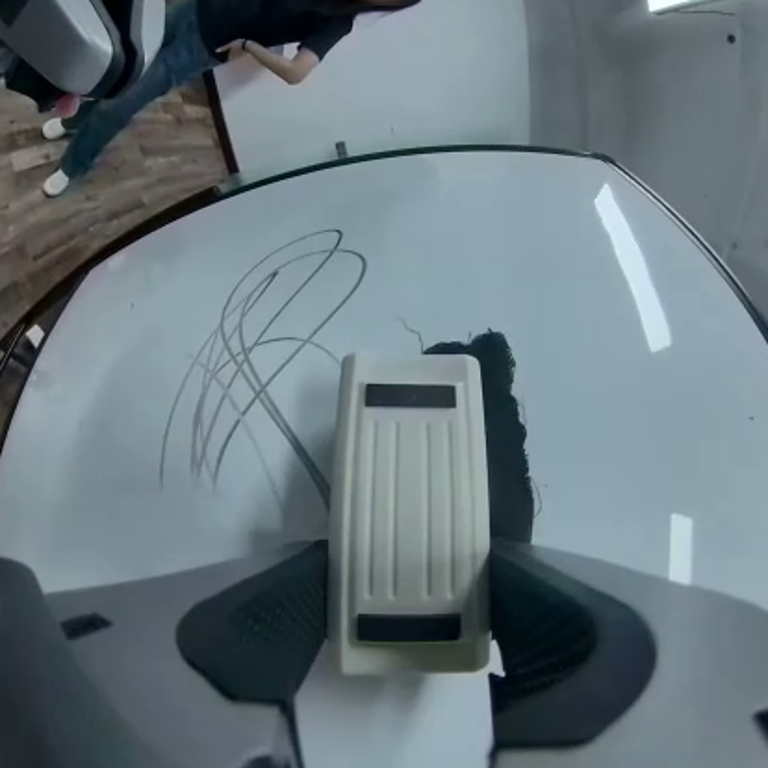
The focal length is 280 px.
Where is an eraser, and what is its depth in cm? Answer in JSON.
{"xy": [409, 503], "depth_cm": 8.8}
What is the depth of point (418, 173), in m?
0.251
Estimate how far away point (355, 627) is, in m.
0.076
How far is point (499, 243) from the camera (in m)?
0.183
